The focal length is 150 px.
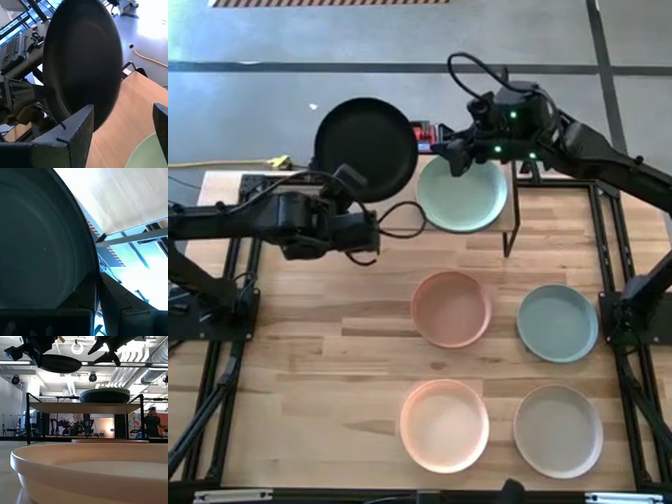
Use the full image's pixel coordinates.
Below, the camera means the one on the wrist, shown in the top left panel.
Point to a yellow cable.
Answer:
[156, 61]

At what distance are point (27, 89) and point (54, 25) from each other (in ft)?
0.393

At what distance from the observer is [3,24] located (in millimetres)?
3011

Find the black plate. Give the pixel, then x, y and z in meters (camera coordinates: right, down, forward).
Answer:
(83, 60), at (0.000, -0.036, 0.238)

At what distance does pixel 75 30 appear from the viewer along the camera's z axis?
244mm

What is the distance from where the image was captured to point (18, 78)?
0.874m

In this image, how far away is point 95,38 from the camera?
0.204 meters

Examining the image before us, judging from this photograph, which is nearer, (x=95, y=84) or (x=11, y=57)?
(x=95, y=84)

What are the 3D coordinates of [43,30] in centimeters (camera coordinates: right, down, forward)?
(-26.6, -36.1, 106.8)

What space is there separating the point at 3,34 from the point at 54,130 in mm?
3334

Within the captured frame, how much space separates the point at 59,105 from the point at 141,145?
16.0 cm

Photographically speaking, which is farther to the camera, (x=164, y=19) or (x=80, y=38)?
(x=164, y=19)

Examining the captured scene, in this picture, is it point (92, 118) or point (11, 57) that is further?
point (11, 57)

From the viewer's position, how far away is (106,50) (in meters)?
0.186

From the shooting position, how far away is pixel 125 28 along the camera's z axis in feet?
8.515

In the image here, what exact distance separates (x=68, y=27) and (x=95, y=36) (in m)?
0.068

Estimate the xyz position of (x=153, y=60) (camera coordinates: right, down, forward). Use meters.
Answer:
(0.855, -0.291, 1.746)

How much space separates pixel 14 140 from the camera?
742 millimetres

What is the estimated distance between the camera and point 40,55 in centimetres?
85.7
